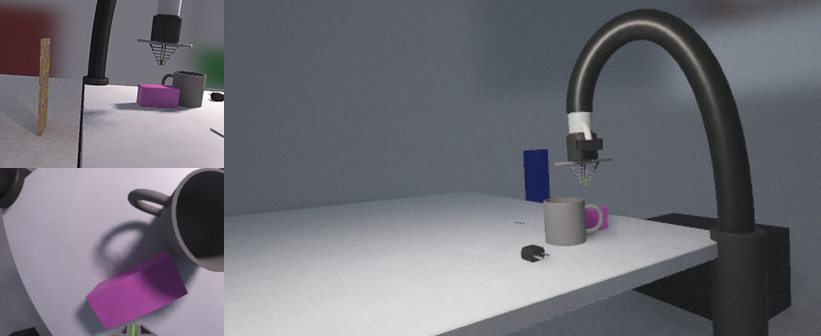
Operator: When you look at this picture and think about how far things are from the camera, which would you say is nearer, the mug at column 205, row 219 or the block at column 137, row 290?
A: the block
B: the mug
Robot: A
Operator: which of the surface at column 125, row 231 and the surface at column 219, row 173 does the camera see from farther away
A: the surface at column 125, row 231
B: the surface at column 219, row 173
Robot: A
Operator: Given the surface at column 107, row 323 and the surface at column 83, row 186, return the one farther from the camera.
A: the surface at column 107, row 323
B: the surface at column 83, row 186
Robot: B
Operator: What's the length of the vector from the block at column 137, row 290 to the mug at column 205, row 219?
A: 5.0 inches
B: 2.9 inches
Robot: A
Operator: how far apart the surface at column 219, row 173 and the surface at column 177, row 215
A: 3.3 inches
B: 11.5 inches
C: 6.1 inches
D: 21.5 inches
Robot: A
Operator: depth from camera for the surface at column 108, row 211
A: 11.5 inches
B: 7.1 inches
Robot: B
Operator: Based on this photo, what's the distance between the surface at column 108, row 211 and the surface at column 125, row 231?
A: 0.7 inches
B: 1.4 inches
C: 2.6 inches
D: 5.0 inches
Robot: B
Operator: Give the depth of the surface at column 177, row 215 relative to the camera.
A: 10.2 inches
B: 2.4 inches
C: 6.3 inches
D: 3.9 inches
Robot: C
